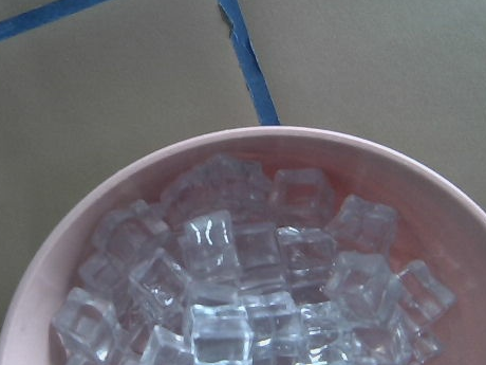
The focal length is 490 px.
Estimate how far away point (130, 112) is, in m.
0.272
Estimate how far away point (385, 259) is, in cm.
20.1
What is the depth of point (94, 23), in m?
0.272
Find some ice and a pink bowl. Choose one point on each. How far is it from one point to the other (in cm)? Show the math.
Ice: at (302, 194), depth ~ 21.9 cm
Pink bowl: at (446, 231), depth ~ 19.2 cm
Difference across the image ~ 5.1 cm
Depth difference = 21.9 - 19.2 = 2.7 cm
Straight-line distance = sqrt(difference across the image**2 + depth difference**2) = sqrt(5.1**2 + 2.7**2) = 5.8 cm
